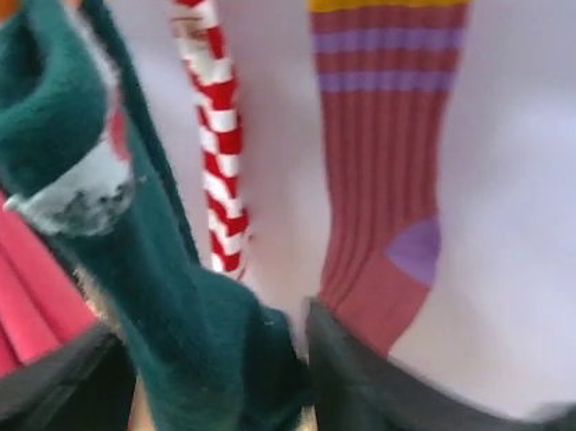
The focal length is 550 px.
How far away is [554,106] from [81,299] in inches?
14.03

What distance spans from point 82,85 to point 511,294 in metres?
0.34

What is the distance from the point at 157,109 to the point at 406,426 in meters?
0.41

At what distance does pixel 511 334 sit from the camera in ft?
1.23

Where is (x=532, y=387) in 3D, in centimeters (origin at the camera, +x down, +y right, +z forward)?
(12.2, 17.2, 39.5)

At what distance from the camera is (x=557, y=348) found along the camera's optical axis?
363 millimetres

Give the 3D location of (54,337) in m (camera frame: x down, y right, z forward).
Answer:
(0.094, -0.180, 0.404)

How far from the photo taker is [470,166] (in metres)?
0.32

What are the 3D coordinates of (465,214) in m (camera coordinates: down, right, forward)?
(0.000, 0.106, 0.339)

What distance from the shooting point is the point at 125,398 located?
4.57 inches

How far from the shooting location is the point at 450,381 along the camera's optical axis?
43.6 centimetres

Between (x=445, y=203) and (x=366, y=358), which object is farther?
(x=445, y=203)

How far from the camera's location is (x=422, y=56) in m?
0.28

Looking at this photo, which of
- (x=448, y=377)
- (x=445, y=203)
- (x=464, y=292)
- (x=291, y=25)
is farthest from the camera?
(x=448, y=377)

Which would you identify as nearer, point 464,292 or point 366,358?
point 366,358

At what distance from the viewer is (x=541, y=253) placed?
12.98 inches

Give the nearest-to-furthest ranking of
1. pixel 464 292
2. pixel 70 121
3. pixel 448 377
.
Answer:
pixel 70 121 < pixel 464 292 < pixel 448 377

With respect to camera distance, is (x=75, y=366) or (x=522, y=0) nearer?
(x=75, y=366)

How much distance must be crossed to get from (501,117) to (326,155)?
97mm

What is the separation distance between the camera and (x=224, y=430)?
0.12 m

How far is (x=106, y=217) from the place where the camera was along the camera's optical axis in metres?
0.08

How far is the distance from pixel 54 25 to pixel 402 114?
0.797ft

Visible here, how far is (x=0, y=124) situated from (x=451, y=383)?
0.43m
